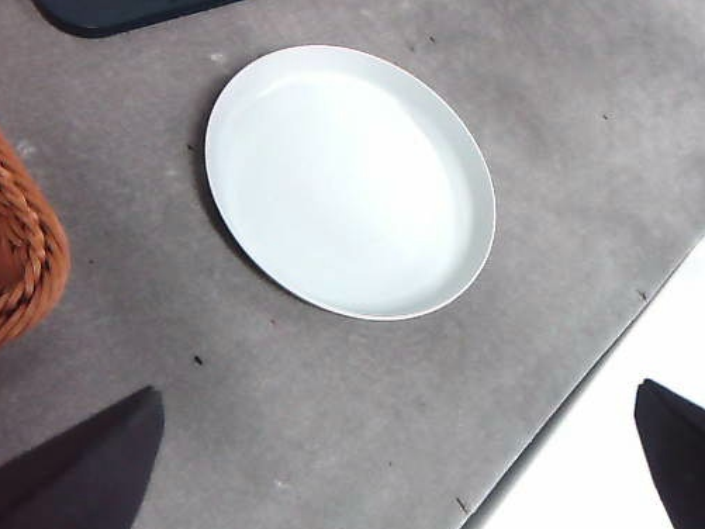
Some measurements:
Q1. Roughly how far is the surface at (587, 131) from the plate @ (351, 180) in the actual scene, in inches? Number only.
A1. 9.1

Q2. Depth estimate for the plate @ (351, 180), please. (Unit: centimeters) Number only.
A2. 39.9

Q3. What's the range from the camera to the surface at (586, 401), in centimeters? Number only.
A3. 40.5

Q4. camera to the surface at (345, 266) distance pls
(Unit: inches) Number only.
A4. 14.7

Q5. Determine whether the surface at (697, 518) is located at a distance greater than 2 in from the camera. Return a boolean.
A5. true

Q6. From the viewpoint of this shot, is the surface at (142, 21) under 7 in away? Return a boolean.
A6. false

